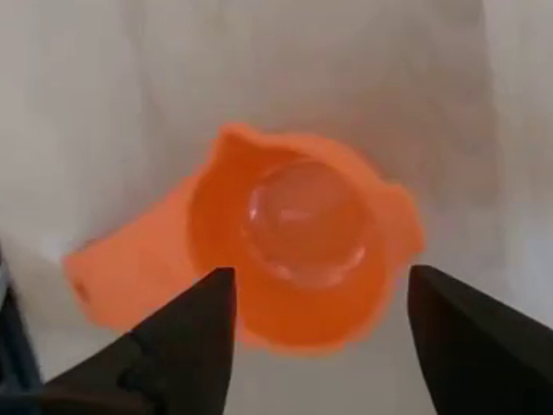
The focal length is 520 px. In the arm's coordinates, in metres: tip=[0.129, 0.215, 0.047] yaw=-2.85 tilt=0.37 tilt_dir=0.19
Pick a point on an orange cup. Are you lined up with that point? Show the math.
Orange cup: at (288, 213)
Going straight down, the gripper lands at: (361, 221)
Offset right in the picture ≈ -0.022 m
Offset up in the picture ≈ -0.001 m
Picture right, in the arm's axes = (cos(yaw), sin(yaw)) = (cos(-2.85), sin(-2.85)) = (-0.958, -0.287)
Picture up, in the arm's axes = (-sin(yaw), cos(yaw)) = (0.287, -0.958)
Move = offset right × picture right + offset up × picture up = -0.022 × (-0.958, -0.287) + (-0.001) × (0.287, -0.958) = (0.021, 0.007) m
Target = tip + move = (0.129, 0.215) + (0.021, 0.007) = (0.150, 0.222) m
Length of the move = √(0.021² + 0.007²) = 0.022 m
Lined up (within 0.02 m)? 0.022 ≥ 0.02, so no
